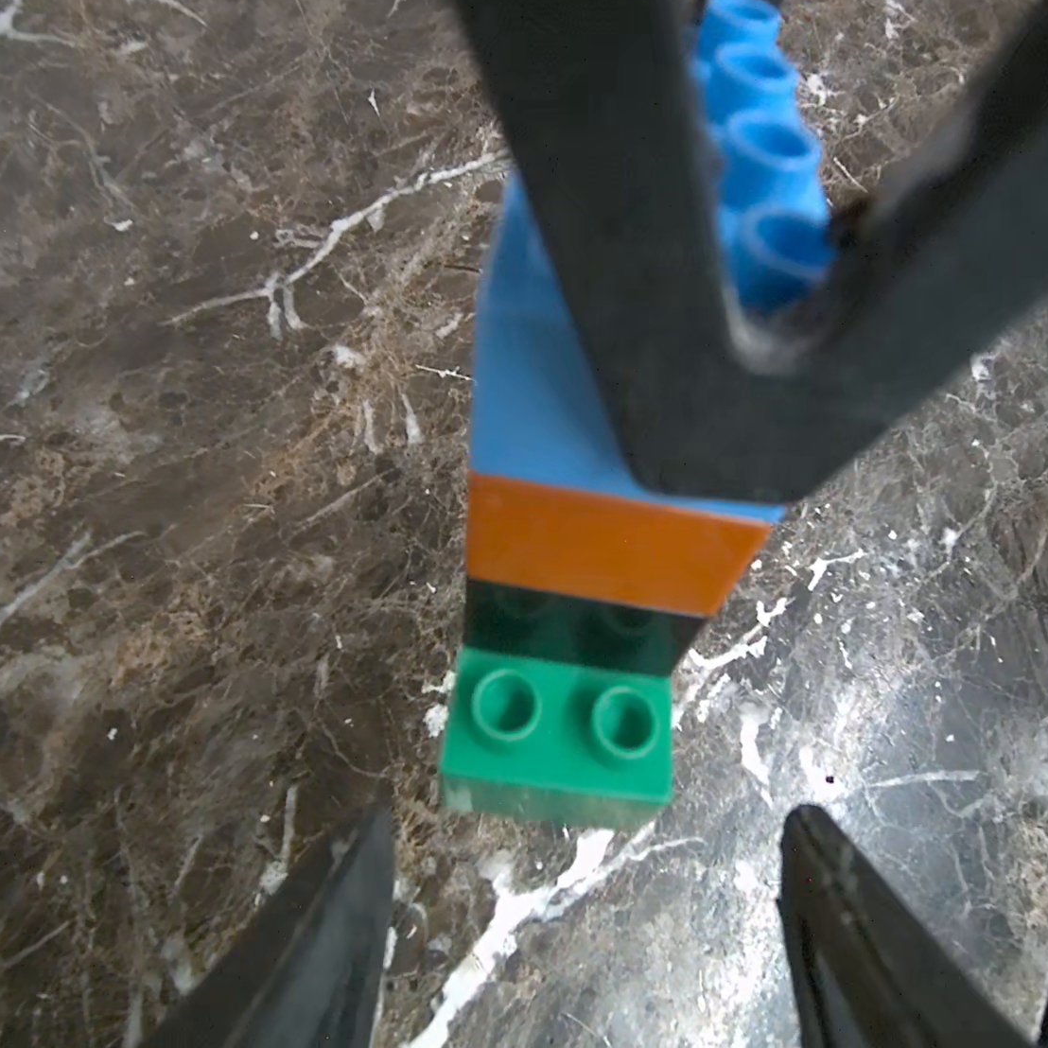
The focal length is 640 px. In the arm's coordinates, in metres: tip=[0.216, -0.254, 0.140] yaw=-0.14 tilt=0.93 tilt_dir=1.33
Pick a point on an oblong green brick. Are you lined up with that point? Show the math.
Oblong green brick: at (557, 747)
Where the gripper would land if it went straight down: (581, 841)
Gap right in the picture ≈ -0.005 m
Gap up in the picture ≈ 0.010 m
Picture right, in the arm's axes = (cos(yaw), sin(yaw)) = (cos(-0.14), sin(-0.14)) = (0.990, -0.140)
Picture up, in the arm's axes = (-sin(yaw), cos(yaw)) = (0.140, 0.990)
Move = gap right × picture right + gap up × picture up = -0.005 × (0.990, -0.140) + 0.010 × (0.140, 0.990) = (-0.004, 0.011) m
Target = tip + move = (0.216, -0.254) + (-0.004, 0.011) = (0.212, -0.243) m
Length of the move = √((-0.004)² + 0.011²) = 0.012 m
Lined up (within 0.02 m)? 0.012 < 0.02, so yes
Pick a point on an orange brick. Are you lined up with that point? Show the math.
Orange brick: at (604, 544)
Where the gripper would land if it went straight down: (581, 841)
Gap right in the picture ≈ -0.002 m
Gap up in the picture ≈ 0.027 m
Picture right, in the arm's axes = (cos(yaw), sin(yaw)) = (cos(-0.14), sin(-0.14)) = (0.990, -0.140)
Picture up, in the arm's axes = (-sin(yaw), cos(yaw)) = (0.140, 0.990)
Move = gap right × picture right + gap up × picture up = -0.002 × (0.990, -0.140) + 0.027 × (0.140, 0.990) = (0.002, 0.027) m
Target = tip + move = (0.216, -0.254) + (0.002, 0.027) = (0.218, -0.227) m
Length of the move = √(0.002² + 0.027²) = 0.027 m
Lined up (within 0.02 m)? 0.027 ≥ 0.02, so no
